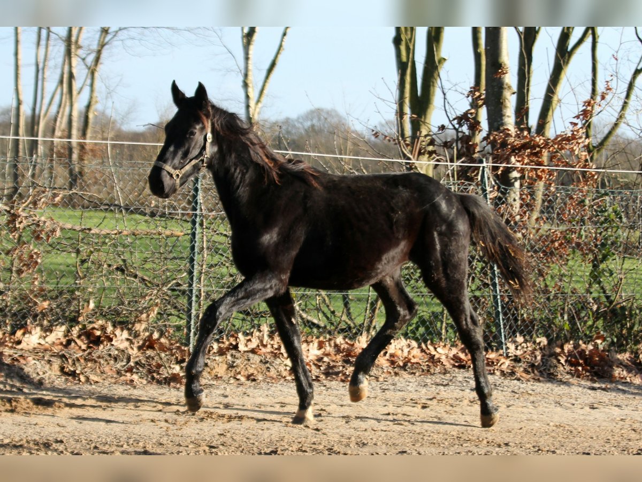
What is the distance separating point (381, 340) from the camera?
37.5ft

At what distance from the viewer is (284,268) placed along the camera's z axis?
10008mm

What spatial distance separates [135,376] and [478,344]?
3.87m

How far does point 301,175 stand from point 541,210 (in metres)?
7.30

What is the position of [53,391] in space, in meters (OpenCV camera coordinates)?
(-2.44, 1.37, 12.25)

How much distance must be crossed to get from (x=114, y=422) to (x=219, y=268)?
4.67 meters

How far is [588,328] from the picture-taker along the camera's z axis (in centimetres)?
1680

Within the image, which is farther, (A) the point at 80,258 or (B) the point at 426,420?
(A) the point at 80,258

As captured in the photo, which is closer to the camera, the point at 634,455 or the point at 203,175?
the point at 634,455

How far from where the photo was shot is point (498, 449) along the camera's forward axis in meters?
9.13

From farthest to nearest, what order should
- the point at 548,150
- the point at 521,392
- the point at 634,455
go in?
the point at 548,150, the point at 521,392, the point at 634,455

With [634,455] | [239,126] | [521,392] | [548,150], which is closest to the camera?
[634,455]

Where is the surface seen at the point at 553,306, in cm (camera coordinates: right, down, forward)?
(288, 81, 1664)

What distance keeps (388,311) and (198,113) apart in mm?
2802

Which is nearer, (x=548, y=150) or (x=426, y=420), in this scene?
(x=426, y=420)

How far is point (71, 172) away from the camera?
15070mm

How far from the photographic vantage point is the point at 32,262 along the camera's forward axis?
14102 millimetres

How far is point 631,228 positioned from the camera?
666 inches

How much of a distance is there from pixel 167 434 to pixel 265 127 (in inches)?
354

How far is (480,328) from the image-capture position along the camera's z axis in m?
11.3

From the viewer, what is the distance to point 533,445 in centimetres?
945

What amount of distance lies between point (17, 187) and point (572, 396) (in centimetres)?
606

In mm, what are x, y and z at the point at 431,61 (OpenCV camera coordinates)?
(2201, -3577, 26766)
